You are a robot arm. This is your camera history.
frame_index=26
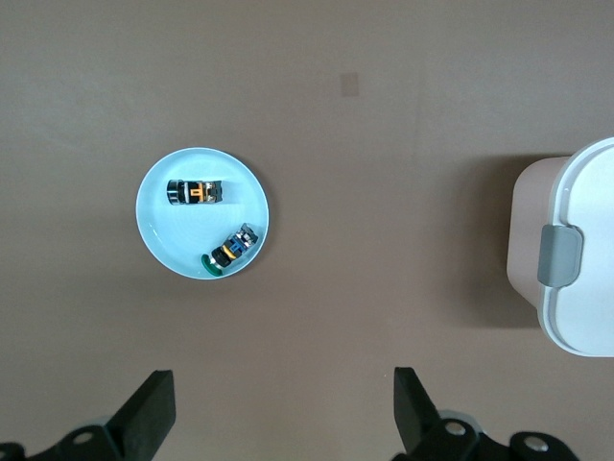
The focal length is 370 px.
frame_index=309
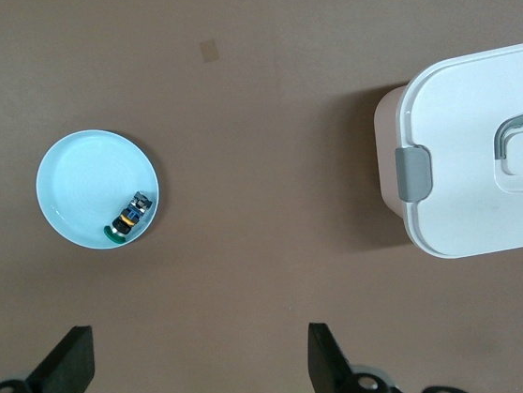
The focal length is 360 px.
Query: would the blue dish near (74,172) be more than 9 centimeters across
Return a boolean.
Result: true
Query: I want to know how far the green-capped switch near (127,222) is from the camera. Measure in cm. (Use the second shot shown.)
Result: From the lens, the green-capped switch near (127,222) is about 54.2 centimeters away.
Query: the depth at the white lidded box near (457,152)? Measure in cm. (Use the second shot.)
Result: The white lidded box near (457,152) is at a depth of 41.2 centimeters.
